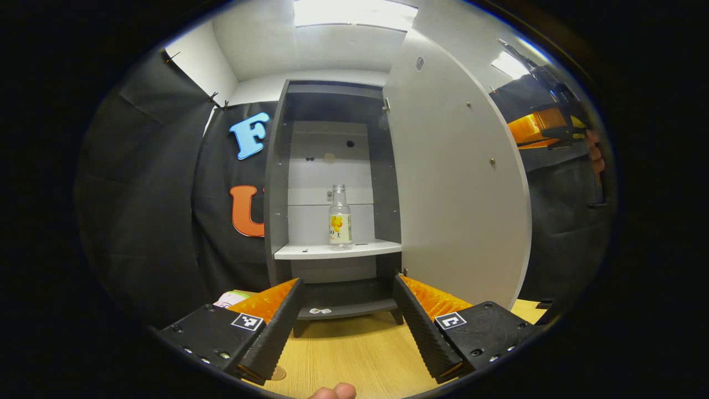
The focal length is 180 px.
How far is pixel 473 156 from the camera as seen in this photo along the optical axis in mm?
219

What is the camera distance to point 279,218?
459 mm

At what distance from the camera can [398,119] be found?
42.9 cm

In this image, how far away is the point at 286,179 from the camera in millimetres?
562

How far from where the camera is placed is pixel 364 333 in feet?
1.165

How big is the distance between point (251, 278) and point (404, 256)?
0.696 m

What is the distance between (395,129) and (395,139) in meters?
0.036

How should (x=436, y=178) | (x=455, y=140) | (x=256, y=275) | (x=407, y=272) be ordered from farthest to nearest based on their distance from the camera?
(x=256, y=275) → (x=407, y=272) → (x=436, y=178) → (x=455, y=140)

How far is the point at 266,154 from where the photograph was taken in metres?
0.796

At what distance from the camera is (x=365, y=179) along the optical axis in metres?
0.685

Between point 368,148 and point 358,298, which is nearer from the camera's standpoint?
point 358,298

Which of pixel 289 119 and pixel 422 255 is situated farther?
pixel 289 119

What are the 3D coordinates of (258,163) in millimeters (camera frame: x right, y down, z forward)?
(-471, -212, 776)

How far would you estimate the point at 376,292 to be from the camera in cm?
46.8

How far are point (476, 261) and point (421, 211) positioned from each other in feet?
0.582

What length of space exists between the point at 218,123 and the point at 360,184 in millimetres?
948

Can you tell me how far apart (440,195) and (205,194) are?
970mm

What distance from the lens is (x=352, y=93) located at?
0.481 meters

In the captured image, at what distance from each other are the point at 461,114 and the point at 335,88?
0.430 metres

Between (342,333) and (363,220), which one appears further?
(363,220)

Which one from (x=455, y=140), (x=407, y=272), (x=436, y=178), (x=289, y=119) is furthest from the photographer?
(x=289, y=119)

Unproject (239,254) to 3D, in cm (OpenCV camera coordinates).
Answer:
(-52.7, 27.9, 66.4)

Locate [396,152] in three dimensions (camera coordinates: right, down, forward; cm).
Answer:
(11.9, -14.9, 45.8)
